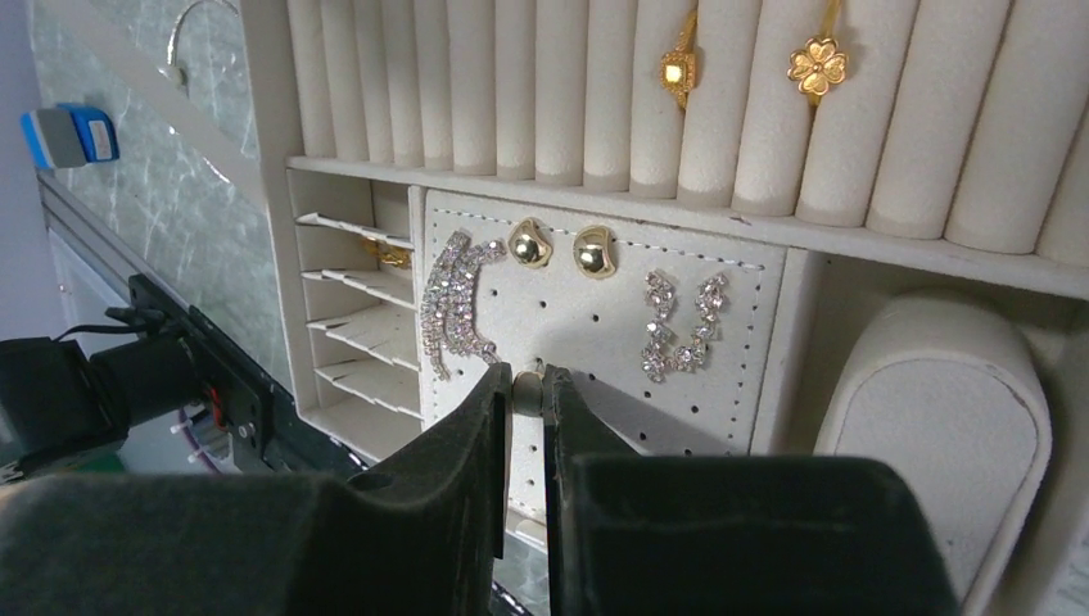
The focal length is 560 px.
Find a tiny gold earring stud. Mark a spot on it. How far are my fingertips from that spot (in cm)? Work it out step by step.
Where the fingertips would meet: pixel (533, 375), depth ≈ 14.9 cm
Tiny gold earring stud: pixel (531, 250), depth ≈ 14.7 cm
Forward = object depth - fingertip depth = 14.7 - 14.9 = -0.2 cm
Right of the fingertips ≈ 0.0 cm
Down from the fingertips ≈ -3.3 cm
Distance = sqrt(forward^2 + right^2 + down^2) = sqrt((-0.2)^2 + 0.0^2 + (-3.3)^2) = 3.3 cm
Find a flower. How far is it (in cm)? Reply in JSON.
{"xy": [818, 63], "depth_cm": 10.2}
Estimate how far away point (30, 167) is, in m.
0.553
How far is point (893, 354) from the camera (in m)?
0.098
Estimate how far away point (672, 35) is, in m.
0.119
